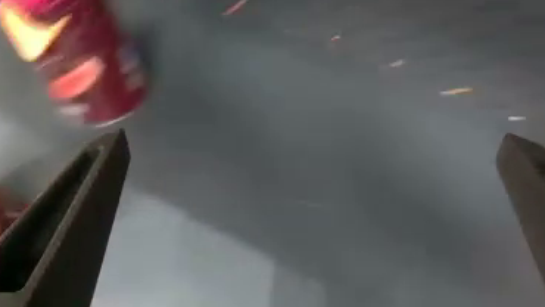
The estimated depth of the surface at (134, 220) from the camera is 0.323m.
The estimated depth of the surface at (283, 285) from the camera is 0.294m.
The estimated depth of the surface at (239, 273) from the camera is 0.299m.
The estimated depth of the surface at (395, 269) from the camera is 0.297m.
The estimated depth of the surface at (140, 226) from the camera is 0.320m.
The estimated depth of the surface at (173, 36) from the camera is 0.409m.
